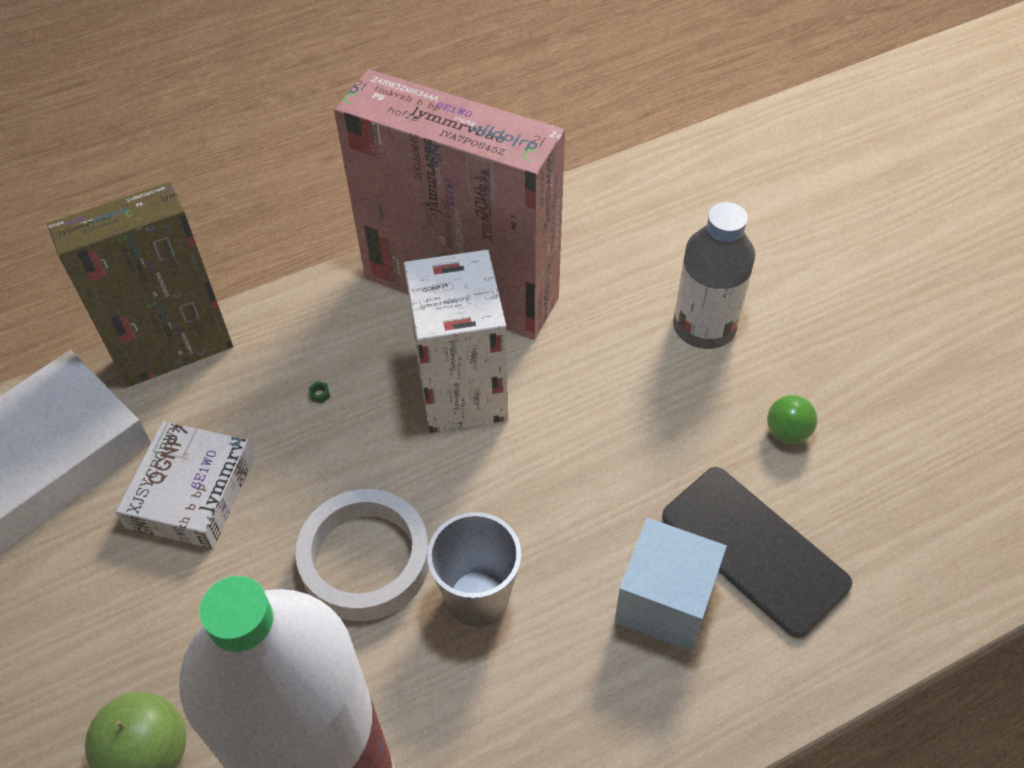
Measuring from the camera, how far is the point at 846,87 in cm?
115.0

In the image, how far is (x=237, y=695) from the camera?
511mm

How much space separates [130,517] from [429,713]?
275 mm

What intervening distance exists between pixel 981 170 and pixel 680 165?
0.965ft

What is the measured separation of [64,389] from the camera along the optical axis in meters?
0.90

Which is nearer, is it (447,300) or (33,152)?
(447,300)

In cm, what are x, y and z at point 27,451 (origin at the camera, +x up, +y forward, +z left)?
(-5.3, 86.2, 38.0)

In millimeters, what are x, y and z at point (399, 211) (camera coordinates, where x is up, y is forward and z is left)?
(142, 905, 93)

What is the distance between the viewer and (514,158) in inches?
31.86

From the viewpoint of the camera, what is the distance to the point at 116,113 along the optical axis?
2284 millimetres

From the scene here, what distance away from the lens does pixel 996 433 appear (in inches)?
35.56

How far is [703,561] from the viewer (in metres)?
0.78

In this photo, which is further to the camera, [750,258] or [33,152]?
[33,152]

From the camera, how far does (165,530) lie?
2.768 ft

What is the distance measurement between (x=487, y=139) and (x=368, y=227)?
0.17m

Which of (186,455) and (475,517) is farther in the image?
(186,455)

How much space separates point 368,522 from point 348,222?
1.32 m
